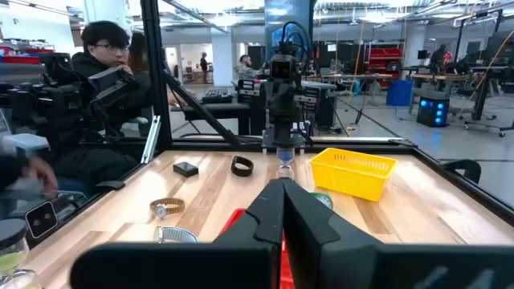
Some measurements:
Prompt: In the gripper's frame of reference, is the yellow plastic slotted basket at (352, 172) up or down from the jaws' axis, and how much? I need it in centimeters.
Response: Down: 16.2 centimeters.

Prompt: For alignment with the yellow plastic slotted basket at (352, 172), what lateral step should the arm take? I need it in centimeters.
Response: Right: 16.5 centimeters.

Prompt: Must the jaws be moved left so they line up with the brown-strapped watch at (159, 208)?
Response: Yep.

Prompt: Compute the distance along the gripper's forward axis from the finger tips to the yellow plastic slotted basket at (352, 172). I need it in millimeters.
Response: Approx. 346 millimeters.

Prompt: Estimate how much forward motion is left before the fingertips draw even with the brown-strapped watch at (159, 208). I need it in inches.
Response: Approx. 11.0 inches.

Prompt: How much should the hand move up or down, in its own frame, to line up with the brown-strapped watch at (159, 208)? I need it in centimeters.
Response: Down: 19.6 centimeters.

